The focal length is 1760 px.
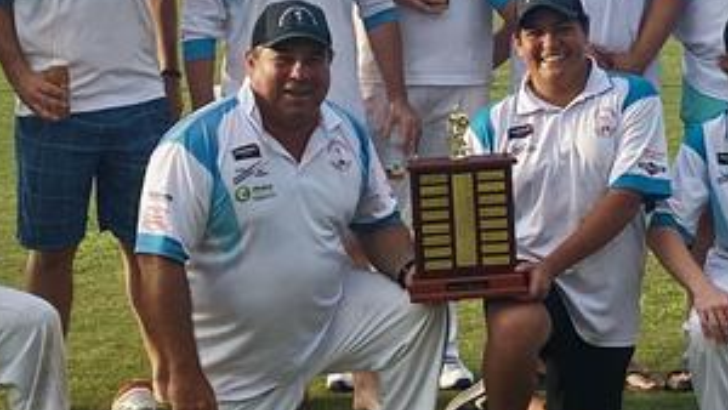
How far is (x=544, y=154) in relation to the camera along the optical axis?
18.7 ft

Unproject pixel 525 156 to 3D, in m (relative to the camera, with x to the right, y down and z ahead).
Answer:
(0.53, -0.16, 5.72)

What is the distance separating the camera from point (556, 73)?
18.4 feet

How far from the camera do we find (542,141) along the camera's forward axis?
5.69m

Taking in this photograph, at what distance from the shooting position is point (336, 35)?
6.30 m

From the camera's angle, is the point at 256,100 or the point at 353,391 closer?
the point at 256,100

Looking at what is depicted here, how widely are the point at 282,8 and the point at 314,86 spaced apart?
252 mm

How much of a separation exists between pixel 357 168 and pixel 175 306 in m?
0.75

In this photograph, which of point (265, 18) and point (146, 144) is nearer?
point (265, 18)

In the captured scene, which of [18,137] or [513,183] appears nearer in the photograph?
[513,183]

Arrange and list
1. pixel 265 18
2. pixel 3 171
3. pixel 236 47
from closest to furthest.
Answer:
pixel 265 18 < pixel 236 47 < pixel 3 171

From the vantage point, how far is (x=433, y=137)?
269 inches

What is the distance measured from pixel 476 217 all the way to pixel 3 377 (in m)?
1.49

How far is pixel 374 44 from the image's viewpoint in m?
6.50

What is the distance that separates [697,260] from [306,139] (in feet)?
4.80

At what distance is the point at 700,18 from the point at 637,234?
1.24 m

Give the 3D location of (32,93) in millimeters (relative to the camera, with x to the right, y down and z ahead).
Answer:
(-1153, -392, 6262)

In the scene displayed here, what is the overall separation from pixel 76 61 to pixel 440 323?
5.64 feet

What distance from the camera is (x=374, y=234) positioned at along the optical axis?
5.69m

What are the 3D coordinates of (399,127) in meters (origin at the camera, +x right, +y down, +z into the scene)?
(0.13, -0.29, 6.64)

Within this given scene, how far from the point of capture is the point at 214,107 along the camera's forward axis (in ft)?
17.7

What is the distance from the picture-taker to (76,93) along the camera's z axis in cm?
630

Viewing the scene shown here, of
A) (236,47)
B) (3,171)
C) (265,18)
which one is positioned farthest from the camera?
(3,171)
